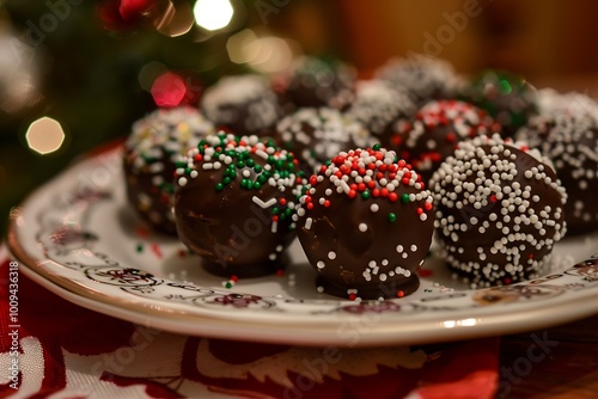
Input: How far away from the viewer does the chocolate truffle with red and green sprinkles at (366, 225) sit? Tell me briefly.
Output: Depth: 8.8 inches.
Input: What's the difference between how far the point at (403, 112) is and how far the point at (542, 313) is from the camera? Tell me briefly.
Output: Approximately 3.6 inches.
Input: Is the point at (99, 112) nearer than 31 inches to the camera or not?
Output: Yep
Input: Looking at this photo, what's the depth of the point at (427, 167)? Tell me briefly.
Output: The depth is 10.3 inches.
